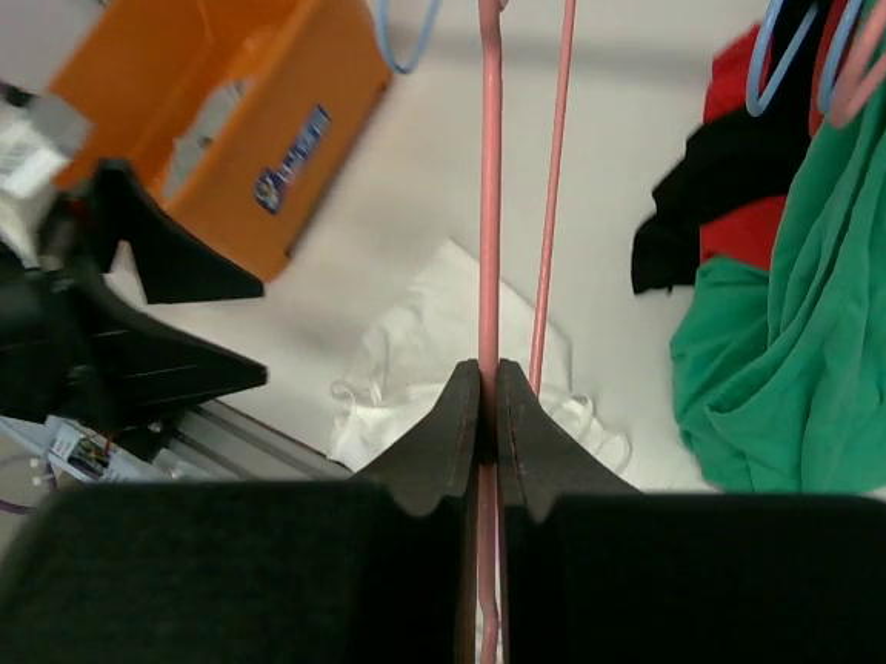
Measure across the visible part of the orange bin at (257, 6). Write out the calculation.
Actual size: about 29.8 cm
Edge pixels: (110, 5), (352, 143)
Apparent size = sqrt((352 - 110)^2 + (143 - 5)^2) = 279 px
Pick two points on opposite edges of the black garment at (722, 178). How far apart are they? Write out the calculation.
Actual size: about 16.0 cm
Edge pixels: (630, 270), (778, 124)
Apparent size = sqrt((778 - 630)^2 + (270 - 124)^2) = 208 px
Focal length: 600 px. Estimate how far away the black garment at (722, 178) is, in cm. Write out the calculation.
Distance = focal length * actual size / apparent size = 600 * 16.0 / 208 = 46.2 cm
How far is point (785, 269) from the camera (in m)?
0.306
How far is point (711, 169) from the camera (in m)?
0.450
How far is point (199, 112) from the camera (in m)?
0.703
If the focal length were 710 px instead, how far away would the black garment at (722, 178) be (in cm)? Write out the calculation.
Distance = focal length * actual size / apparent size = 710 * 16.0 / 208 = 54.6 cm
